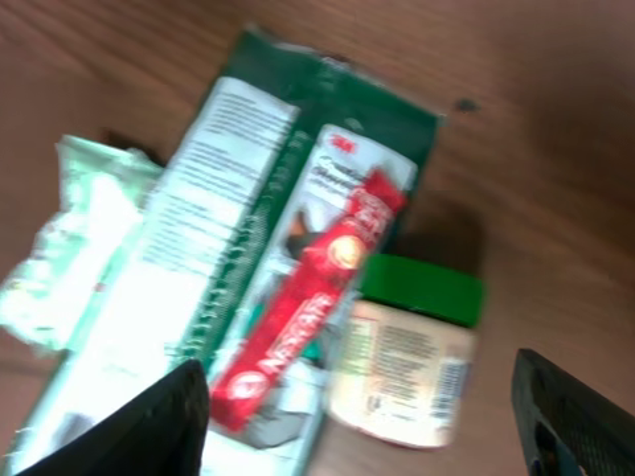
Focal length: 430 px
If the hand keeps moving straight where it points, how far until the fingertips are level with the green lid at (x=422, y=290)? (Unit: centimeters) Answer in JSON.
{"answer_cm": 10.3}
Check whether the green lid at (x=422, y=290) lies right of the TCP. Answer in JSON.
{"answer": true}
